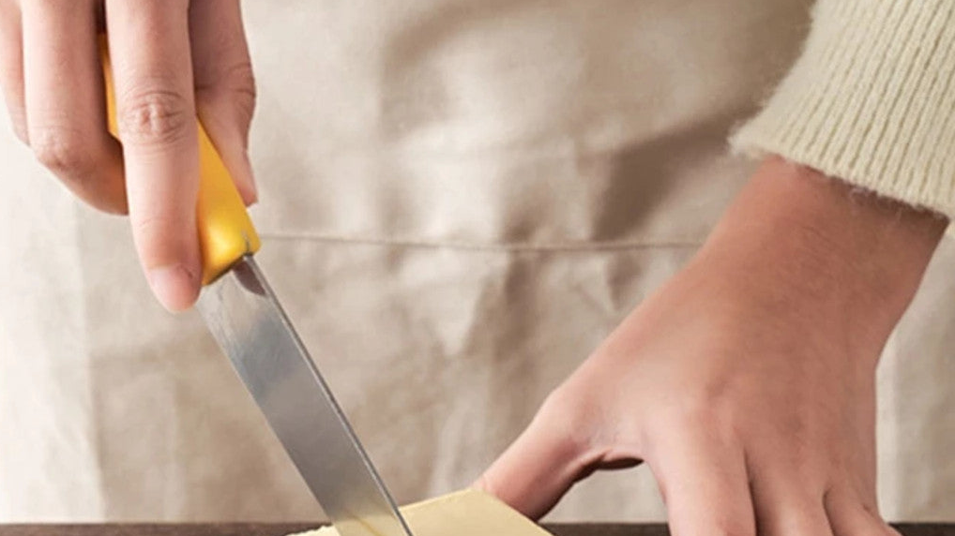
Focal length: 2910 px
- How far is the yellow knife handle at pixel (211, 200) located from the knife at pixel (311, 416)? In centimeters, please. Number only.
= 5.9
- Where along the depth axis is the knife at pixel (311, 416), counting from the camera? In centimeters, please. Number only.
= 72.2
